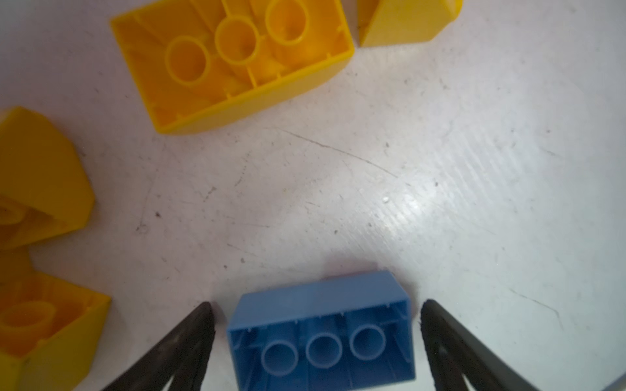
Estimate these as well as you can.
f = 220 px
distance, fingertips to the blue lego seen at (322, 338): 1.1 centimetres
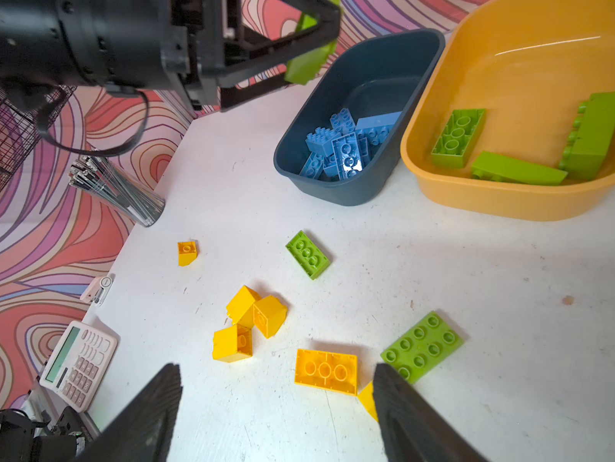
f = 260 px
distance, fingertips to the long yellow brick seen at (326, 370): 18.8 centimetres
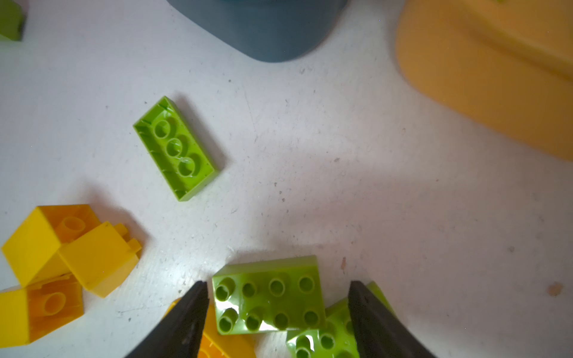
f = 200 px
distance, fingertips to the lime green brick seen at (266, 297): 2.3 centimetres
